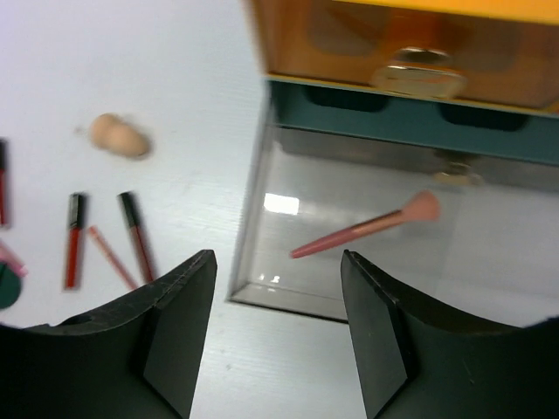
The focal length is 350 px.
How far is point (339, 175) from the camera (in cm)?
35.6
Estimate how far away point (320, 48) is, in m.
0.167
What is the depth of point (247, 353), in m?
0.341
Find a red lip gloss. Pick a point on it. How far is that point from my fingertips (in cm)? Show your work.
Where the fingertips would meet: at (276, 256), depth ≈ 14.9 cm
Red lip gloss: at (76, 209), depth ≈ 36.1 cm
Forward = object depth - fingertip depth = 36.1 - 14.9 = 21.2 cm
Right of the fingertips ≈ -21.2 cm
Down from the fingertips ≈ -1.9 cm
Total distance = √(forward² + right² + down²) = √(21.2² + (-21.2)² + (-1.9)²) = 30.0 cm
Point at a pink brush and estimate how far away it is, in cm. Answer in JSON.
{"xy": [424, 209], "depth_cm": 25.1}
